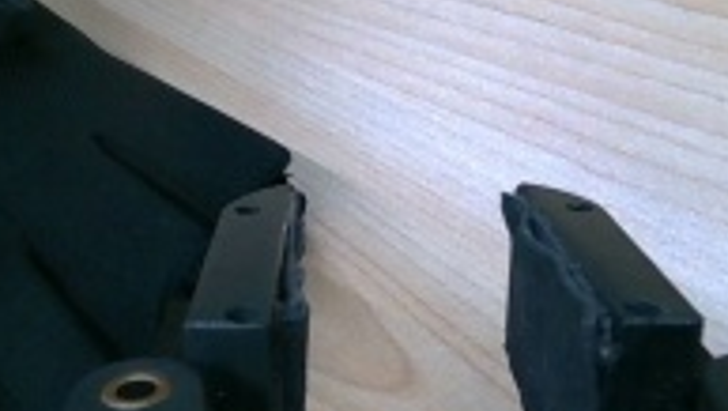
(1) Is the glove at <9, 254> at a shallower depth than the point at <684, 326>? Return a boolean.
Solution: false
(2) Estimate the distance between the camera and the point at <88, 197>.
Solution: 0.194 metres
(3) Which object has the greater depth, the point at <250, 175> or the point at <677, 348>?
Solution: the point at <250, 175>
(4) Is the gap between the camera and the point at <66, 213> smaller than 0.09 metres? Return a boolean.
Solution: false
